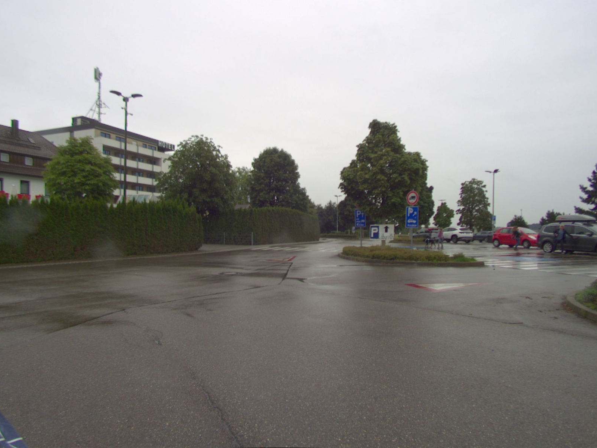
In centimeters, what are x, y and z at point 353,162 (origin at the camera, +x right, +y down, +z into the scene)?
(273, -294, 1855)

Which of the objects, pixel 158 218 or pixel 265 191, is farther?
pixel 265 191

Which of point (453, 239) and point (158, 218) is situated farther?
point (453, 239)

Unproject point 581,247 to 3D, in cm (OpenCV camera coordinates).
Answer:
(1504, 123, 2061)

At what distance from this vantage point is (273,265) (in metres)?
15.6

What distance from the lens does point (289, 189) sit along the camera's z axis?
43.7 metres

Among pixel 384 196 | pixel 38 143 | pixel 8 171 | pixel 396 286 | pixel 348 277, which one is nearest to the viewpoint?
pixel 396 286

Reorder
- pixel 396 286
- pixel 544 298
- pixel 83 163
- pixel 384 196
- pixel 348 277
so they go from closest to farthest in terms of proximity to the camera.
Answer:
pixel 544 298
pixel 396 286
pixel 348 277
pixel 384 196
pixel 83 163

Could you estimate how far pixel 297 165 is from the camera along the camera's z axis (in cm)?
4673

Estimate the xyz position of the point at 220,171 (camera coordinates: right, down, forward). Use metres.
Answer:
(-6.18, -4.01, 29.08)

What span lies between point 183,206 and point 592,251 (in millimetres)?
23563

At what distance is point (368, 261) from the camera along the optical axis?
53.6 ft

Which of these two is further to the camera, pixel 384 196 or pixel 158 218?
pixel 158 218

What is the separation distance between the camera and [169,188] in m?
30.7

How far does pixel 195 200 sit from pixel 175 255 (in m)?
7.93

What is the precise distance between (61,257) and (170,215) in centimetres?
622

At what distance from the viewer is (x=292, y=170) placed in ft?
149

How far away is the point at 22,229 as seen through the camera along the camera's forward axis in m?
16.2

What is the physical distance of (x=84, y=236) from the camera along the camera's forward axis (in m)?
18.2

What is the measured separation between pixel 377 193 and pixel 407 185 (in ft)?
5.17

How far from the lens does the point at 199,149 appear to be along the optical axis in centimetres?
2883

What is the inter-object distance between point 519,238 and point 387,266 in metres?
13.1

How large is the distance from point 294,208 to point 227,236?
16157 mm
